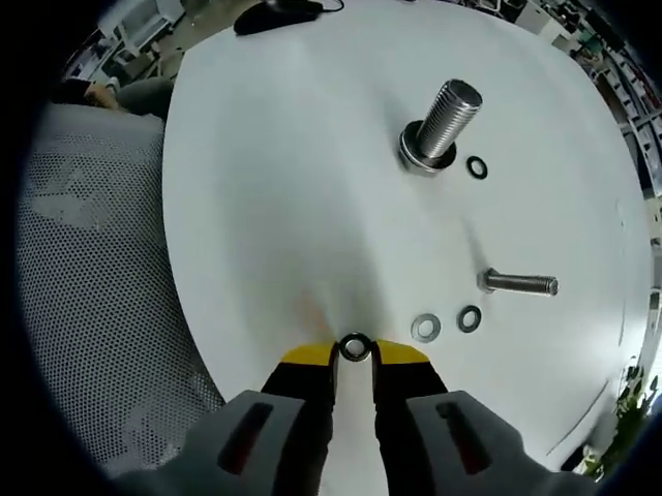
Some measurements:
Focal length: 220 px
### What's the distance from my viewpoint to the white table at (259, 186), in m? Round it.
About 0.13 m.

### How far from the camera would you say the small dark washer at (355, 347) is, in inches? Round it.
About 5 in.

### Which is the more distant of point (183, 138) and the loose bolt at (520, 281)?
Point (183, 138).

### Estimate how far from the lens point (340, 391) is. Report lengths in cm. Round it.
About 12 cm.

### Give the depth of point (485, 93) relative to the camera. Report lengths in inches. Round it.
About 6 in.

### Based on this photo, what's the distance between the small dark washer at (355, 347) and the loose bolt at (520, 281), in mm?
About 106 mm.

